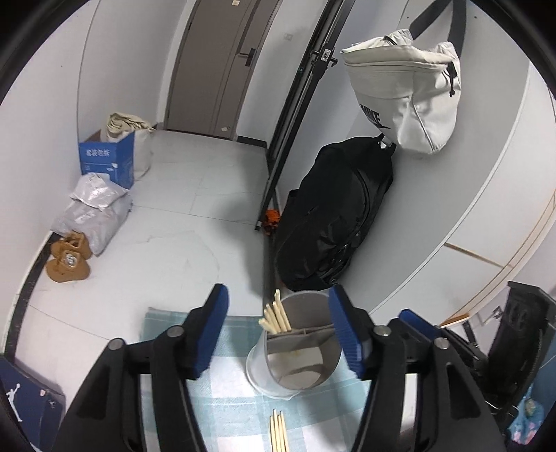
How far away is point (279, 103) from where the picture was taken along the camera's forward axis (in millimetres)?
2016

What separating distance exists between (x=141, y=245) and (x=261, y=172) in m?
1.251

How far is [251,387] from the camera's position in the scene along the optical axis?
0.295 meters

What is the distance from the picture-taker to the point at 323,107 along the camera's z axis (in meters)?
0.940

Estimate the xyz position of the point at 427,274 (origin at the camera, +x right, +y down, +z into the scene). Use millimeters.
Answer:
(339, 83, 395)

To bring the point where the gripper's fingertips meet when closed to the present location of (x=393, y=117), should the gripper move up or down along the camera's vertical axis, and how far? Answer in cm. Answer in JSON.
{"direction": "up", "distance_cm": 23.9}

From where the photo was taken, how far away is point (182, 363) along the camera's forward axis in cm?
6.4

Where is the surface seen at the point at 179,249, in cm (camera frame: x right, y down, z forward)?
(-48.1, 5.7, 97.5)

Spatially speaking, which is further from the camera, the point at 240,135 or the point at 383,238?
the point at 240,135

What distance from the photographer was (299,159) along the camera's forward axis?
1186 mm

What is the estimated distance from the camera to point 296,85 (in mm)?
1643

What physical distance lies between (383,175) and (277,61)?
6.908 feet

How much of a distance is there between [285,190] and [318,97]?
62.4cm

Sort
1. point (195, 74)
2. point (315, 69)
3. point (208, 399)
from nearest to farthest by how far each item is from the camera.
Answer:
point (208, 399), point (315, 69), point (195, 74)

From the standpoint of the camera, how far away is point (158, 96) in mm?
1668

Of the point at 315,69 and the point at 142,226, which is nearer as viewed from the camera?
the point at 315,69

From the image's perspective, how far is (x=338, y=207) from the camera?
1.485 feet

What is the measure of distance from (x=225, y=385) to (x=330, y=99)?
112.8 centimetres

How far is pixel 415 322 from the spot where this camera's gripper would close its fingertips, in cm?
15.7

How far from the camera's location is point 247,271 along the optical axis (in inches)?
40.02

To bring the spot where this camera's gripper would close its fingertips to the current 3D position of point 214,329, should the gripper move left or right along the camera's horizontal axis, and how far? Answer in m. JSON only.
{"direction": "left", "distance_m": 0.029}

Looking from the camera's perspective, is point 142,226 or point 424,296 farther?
point 142,226

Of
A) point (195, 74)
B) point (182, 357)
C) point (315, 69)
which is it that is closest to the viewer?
point (182, 357)

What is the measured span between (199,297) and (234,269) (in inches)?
9.12

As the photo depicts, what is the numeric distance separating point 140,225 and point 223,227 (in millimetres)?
476

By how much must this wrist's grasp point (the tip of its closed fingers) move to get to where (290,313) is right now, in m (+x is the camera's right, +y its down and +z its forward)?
(0.017, 0.063, 0.134)

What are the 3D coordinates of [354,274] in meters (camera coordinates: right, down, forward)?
(0.216, 0.103, 0.565)
